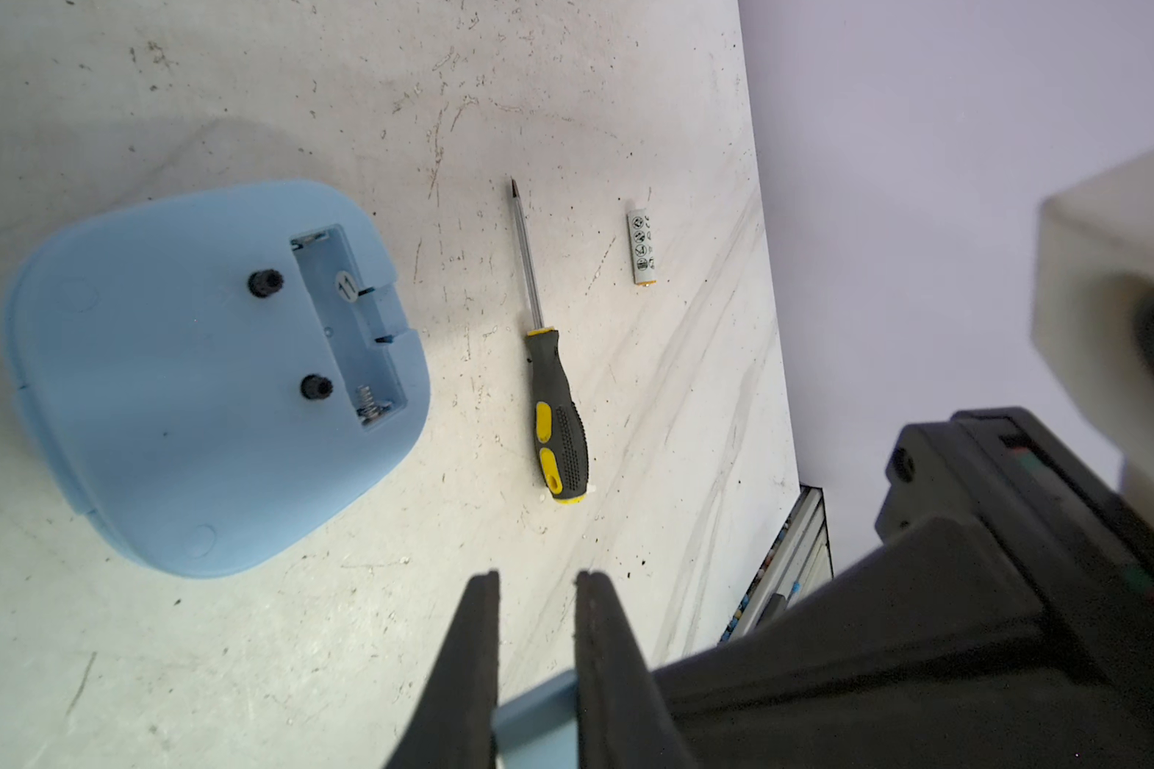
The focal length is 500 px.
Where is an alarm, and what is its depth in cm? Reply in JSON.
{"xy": [209, 376], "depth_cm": 12.1}
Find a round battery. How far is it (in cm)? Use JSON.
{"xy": [643, 248], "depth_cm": 34.0}
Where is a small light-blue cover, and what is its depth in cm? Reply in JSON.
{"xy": [533, 716], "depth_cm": 8.1}
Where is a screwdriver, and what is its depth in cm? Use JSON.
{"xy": [557, 422], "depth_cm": 24.8}
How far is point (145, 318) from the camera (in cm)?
11.3
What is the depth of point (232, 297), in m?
0.126
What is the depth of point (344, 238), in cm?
14.9
